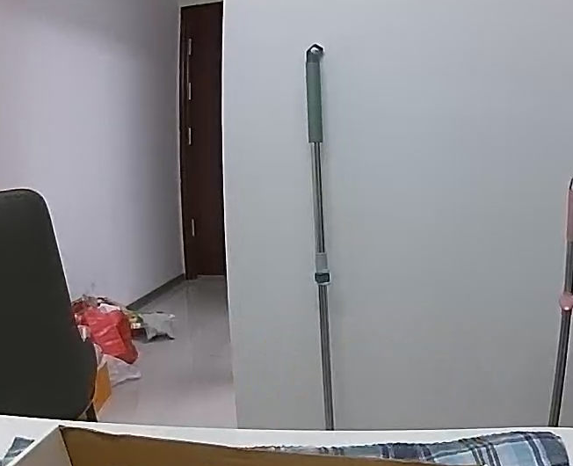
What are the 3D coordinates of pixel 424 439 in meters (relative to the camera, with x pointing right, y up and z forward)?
(0.097, -0.144, 0.353)

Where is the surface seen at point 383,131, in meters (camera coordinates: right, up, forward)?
(0.223, 0.243, 1.250)

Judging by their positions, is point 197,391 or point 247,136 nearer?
point 247,136

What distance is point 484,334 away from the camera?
1251 mm

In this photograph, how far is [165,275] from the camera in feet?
12.94

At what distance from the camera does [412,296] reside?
1.28 meters

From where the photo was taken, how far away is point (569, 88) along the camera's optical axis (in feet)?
3.73

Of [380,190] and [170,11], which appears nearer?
[380,190]

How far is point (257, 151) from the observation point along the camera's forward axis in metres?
1.32

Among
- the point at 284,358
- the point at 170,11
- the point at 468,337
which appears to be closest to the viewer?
the point at 468,337

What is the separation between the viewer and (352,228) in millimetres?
1292

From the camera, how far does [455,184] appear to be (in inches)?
48.30

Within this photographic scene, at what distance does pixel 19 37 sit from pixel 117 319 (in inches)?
56.62

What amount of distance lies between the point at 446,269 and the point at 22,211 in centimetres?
94.5

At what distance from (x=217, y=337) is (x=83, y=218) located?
3.312 feet

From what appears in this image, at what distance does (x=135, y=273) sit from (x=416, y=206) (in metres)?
2.62

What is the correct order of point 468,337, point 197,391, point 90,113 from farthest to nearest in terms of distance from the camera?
1. point 90,113
2. point 197,391
3. point 468,337

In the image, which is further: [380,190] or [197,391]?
[197,391]

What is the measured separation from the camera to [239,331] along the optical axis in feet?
4.56

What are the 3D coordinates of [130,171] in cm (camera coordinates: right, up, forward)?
(-101.8, 41.9, 343.2)

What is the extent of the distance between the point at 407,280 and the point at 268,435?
96.5cm

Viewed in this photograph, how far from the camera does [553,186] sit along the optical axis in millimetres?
1175

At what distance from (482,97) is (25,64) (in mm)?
2111
